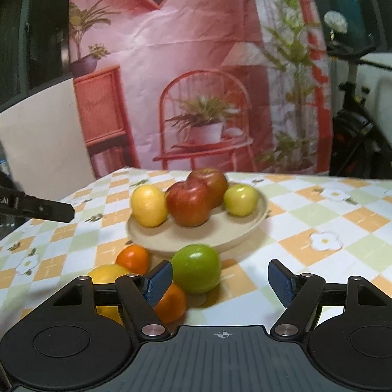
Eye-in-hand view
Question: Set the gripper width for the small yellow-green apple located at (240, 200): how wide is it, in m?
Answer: about 0.047 metres

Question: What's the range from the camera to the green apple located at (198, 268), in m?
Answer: about 0.181 metres

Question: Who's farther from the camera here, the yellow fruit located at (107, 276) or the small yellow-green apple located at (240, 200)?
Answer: the small yellow-green apple

